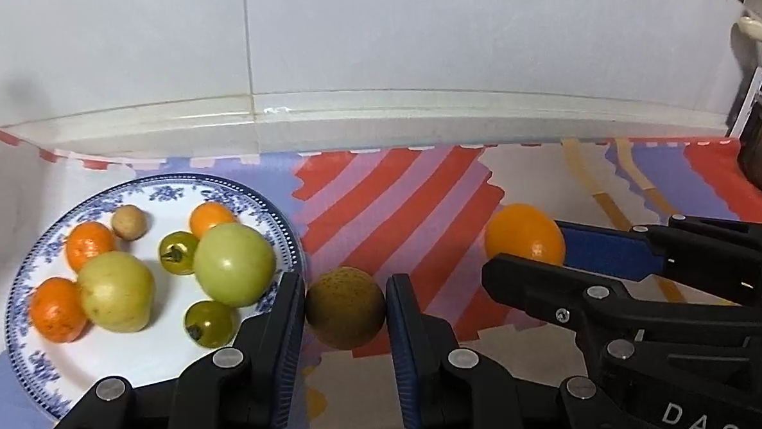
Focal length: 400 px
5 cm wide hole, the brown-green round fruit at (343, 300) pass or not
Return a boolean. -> True
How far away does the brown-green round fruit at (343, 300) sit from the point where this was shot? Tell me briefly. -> 11.6 cm from the camera.
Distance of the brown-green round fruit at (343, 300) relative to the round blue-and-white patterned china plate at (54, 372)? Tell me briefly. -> It's about 19.3 cm.
